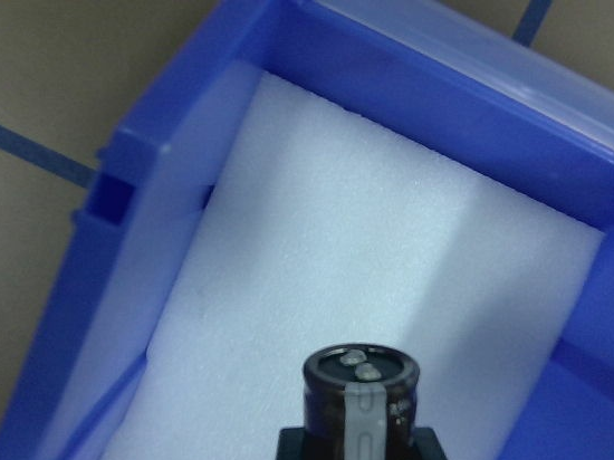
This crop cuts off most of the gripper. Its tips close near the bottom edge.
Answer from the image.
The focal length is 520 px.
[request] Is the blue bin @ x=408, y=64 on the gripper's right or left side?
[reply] To bring the tool in line with the blue bin @ x=408, y=64, nudge it right.
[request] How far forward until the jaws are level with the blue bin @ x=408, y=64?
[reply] Ignoring sideways offset, the blue bin @ x=408, y=64 is ahead of the fingertips along the gripper's pointing direction by 5.4 cm.
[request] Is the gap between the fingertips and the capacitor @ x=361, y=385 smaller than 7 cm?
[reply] yes
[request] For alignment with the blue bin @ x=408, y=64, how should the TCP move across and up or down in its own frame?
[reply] The alignment correction needed for the blue bin @ x=408, y=64 in the gripper's frame is 2.3 cm right and 13.4 cm up.
